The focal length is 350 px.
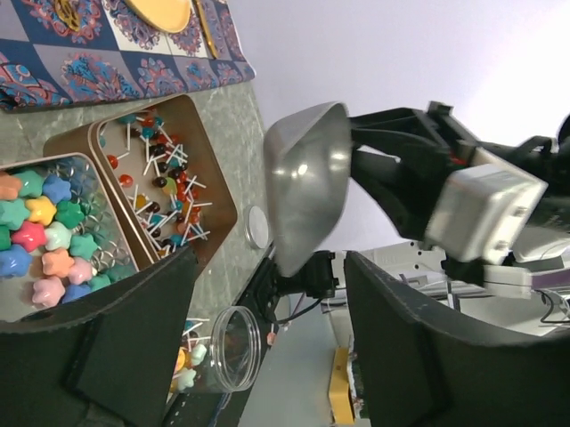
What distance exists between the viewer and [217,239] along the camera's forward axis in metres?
0.449

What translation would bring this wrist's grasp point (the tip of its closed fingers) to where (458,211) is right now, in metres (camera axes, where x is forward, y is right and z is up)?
(0.017, 0.090, 0.020)

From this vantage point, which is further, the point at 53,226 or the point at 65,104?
the point at 65,104

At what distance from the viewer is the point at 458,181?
0.165m

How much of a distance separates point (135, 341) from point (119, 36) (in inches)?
17.09

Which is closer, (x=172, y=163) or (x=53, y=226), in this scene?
(x=53, y=226)

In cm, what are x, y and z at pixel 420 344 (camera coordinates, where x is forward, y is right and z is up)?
(6.7, 2.6, -2.5)

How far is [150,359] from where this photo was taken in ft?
0.326

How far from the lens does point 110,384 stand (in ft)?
0.253

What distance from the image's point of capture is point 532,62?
695mm

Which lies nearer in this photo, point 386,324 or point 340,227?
point 386,324

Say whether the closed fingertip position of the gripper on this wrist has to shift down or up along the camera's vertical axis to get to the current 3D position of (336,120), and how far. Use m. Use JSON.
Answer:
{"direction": "up", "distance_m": 0.079}

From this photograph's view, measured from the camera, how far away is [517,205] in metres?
0.157

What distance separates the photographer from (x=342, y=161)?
24.6 centimetres

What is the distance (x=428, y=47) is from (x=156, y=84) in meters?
0.582

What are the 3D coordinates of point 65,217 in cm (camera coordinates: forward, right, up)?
(28.5, -18.0, -0.1)

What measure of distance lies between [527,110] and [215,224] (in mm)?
697

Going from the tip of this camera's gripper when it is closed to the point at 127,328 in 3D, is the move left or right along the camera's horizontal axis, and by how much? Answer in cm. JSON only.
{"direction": "left", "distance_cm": 3.2}

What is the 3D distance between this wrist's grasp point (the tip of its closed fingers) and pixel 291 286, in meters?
0.545

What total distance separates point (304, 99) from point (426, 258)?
494 millimetres

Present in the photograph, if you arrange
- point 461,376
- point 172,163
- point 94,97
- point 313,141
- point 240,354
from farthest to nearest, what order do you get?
point 172,163 > point 240,354 > point 94,97 > point 313,141 > point 461,376

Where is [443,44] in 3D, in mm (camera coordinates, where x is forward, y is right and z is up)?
(725, 336, 359)

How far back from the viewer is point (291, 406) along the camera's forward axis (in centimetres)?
69.7

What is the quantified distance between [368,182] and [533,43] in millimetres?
676

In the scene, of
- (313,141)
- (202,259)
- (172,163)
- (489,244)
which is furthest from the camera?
(172,163)

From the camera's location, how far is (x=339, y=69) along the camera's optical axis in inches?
31.29

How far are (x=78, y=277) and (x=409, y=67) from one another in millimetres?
748
